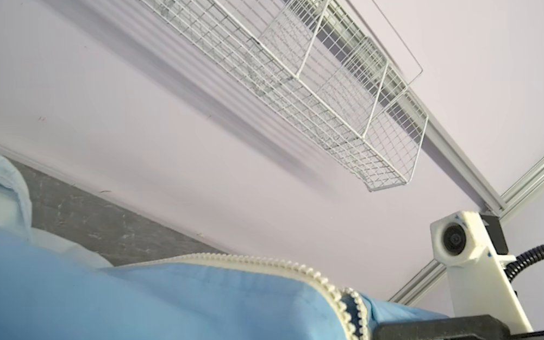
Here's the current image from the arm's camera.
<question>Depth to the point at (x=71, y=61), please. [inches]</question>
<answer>19.5</answer>
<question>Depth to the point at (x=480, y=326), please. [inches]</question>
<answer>7.4</answer>
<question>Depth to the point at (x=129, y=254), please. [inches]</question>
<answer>20.0</answer>
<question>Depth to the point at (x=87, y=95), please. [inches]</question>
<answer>20.4</answer>
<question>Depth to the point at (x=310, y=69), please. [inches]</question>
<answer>21.2</answer>
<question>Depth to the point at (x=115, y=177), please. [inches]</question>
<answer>22.7</answer>
